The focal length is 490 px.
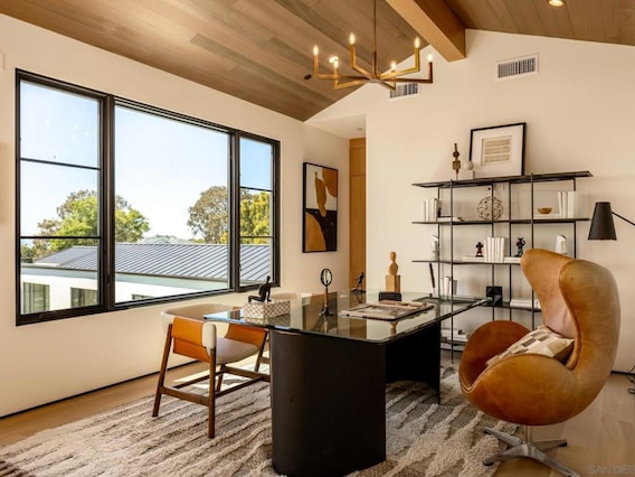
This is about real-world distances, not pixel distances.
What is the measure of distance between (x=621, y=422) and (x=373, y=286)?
9.84ft

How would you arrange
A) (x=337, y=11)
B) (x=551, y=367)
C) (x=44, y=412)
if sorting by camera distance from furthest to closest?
1. (x=337, y=11)
2. (x=44, y=412)
3. (x=551, y=367)

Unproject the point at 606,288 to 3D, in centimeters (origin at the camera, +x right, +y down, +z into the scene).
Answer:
(143, 25, 242)

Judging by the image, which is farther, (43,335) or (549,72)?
(549,72)

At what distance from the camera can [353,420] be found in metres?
2.62

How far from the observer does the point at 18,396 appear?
3512 millimetres

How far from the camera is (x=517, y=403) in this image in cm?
244

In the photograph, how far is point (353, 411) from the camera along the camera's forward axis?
262cm

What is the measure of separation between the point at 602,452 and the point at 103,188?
409cm

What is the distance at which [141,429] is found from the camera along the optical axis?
3.18m

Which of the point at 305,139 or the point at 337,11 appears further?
the point at 305,139

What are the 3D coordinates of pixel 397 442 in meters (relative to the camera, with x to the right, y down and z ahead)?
(0.49, 1.26, 3.00)

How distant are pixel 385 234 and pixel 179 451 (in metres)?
3.64

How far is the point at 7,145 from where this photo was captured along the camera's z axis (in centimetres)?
347

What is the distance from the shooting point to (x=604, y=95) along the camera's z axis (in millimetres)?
4626

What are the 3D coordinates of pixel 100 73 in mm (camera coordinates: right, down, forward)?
(-1818, -1379, 4062)

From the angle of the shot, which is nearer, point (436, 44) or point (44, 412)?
point (44, 412)

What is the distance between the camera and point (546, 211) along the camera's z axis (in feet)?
15.4

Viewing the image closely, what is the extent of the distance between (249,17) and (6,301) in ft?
9.72

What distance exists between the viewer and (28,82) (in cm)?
365

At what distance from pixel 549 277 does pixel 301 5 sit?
3.04m

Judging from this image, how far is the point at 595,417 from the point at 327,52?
4028 mm

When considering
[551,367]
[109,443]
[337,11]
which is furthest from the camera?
[337,11]
